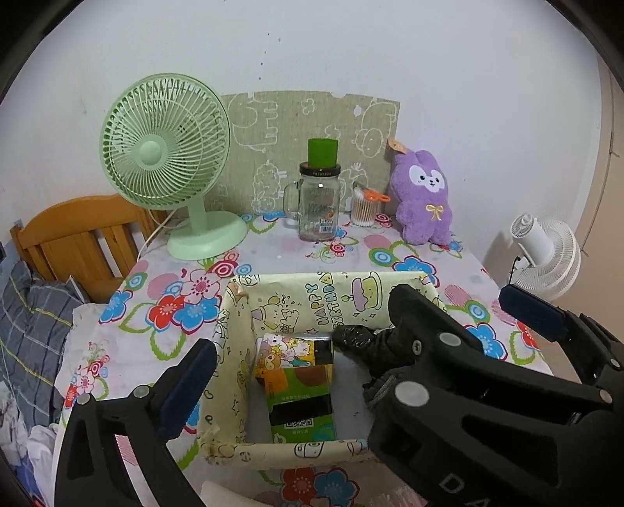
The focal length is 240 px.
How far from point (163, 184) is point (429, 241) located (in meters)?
0.507

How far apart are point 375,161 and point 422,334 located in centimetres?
52.0

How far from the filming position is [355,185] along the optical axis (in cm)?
52.9

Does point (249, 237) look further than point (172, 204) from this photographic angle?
Yes

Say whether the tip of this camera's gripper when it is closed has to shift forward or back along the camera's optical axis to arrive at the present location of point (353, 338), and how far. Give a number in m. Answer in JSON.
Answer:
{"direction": "forward", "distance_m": 0.093}

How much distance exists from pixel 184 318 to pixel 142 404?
0.875 ft

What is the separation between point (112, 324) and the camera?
26.6 cm

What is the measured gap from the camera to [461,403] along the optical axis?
43 millimetres

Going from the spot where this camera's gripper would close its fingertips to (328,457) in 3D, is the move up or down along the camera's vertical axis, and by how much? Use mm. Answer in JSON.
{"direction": "down", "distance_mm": 65}

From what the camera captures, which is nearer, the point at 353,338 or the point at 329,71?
the point at 353,338

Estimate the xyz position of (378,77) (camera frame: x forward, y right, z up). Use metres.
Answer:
(0.373, 0.136, 0.416)

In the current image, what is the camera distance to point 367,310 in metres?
0.244

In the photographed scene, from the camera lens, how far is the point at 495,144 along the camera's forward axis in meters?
0.458

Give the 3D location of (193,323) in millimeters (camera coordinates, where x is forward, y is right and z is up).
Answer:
(288, -162, -68)

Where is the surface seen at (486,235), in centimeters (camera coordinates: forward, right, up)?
(64.9, 57.7, 12.5)

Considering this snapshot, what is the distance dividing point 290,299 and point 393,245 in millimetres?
302

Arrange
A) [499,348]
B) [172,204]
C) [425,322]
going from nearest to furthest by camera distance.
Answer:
[425,322], [499,348], [172,204]

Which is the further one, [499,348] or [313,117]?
[313,117]

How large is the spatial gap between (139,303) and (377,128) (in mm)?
576

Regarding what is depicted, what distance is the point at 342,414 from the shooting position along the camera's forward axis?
0.665ft

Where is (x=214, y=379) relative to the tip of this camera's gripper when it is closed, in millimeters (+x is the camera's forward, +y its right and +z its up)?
(7, -66, -36)

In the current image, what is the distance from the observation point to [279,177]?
0.509 metres

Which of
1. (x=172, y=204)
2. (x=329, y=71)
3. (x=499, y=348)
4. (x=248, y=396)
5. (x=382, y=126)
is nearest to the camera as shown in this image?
(x=248, y=396)

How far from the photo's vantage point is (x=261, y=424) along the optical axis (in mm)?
190

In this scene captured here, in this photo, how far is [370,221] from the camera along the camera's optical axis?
50.8 centimetres

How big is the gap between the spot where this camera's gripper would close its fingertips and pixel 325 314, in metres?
0.113

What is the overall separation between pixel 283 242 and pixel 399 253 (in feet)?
0.723
